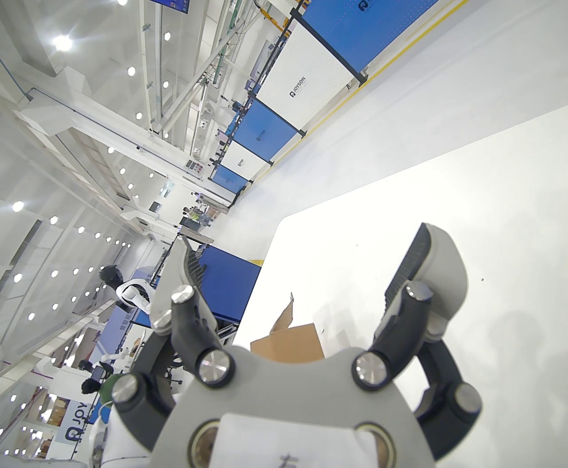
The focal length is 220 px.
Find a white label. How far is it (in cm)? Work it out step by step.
Position in the image: (245, 442)
Edge pixels: (215, 440), (374, 440)
Span in the image = 374 - 215 = 159 px
Physical span ~ 3.5 cm
Distance = focal length * physical span / span in the image = 220 * 3.5 / 159 = 4.8 cm
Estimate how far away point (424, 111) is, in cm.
160.4
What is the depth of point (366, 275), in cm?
44.5
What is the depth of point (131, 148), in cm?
397.0
